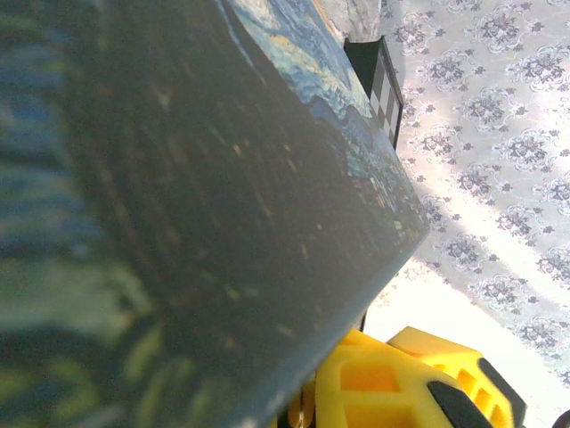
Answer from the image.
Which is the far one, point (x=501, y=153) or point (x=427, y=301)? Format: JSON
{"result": "point (x=427, y=301)"}
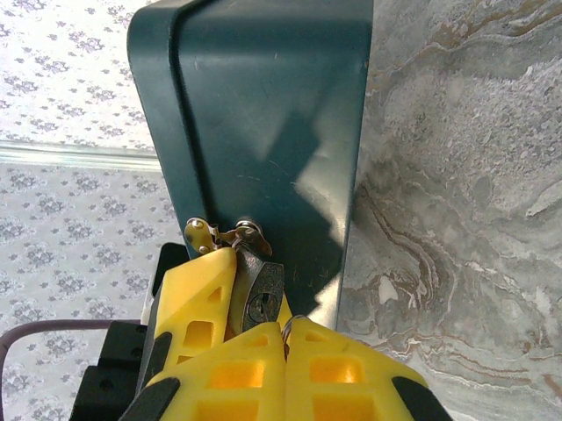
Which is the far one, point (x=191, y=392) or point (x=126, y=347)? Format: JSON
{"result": "point (x=126, y=347)"}
